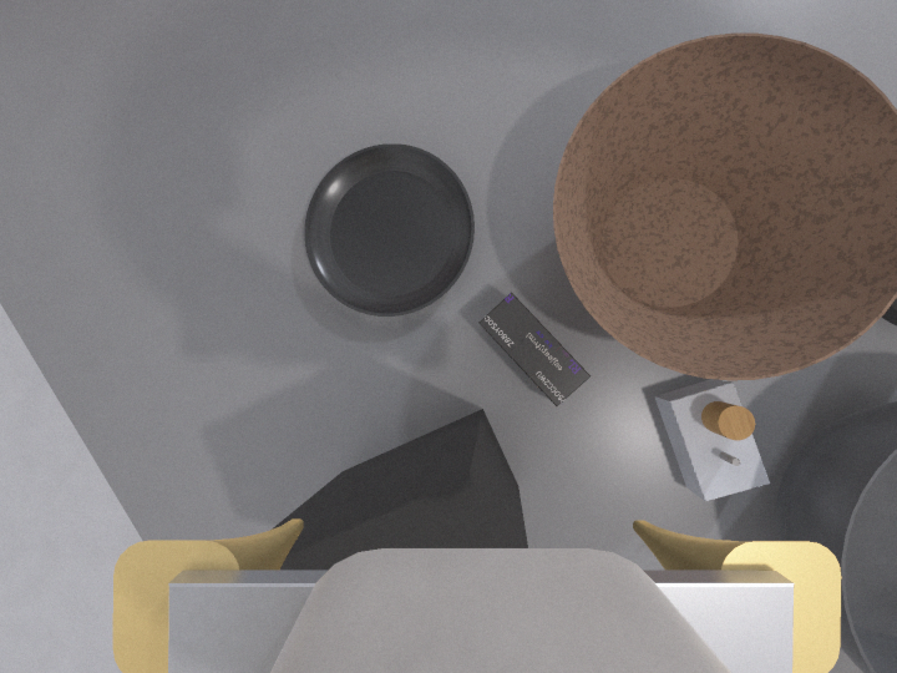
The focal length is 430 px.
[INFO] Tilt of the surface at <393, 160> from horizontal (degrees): 31
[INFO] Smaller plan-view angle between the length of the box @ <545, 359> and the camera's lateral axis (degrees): 47
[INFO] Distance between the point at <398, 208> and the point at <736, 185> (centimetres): 26.0
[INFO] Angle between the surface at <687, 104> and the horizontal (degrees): 62
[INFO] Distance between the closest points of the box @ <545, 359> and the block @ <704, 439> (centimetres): 5.9
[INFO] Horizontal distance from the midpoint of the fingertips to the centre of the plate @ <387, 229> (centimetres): 17.2
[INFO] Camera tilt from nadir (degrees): 6
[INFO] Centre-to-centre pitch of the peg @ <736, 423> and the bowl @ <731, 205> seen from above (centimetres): 13.3
